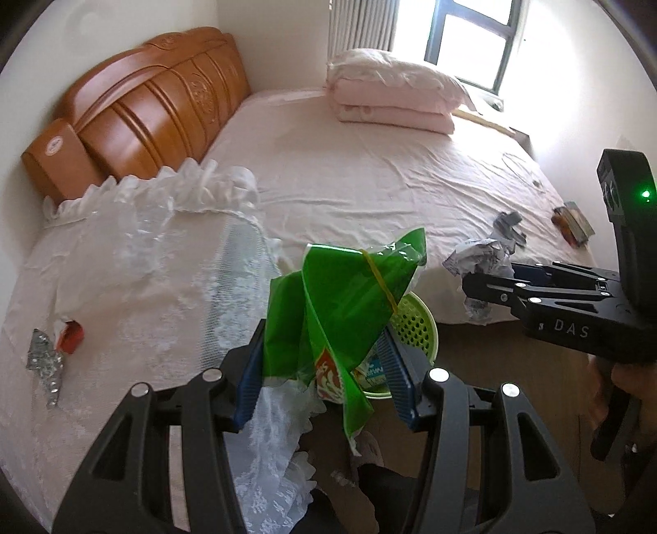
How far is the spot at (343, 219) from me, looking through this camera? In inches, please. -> Close to 28.5 in.
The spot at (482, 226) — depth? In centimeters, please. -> Estimated at 73.4 cm.
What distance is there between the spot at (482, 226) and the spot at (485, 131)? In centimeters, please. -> Approximately 108.9 cm.
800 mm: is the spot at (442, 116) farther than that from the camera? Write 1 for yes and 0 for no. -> 1
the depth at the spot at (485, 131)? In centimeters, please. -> Approximately 126.4 cm.
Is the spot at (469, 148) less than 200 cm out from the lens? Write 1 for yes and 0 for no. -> 1
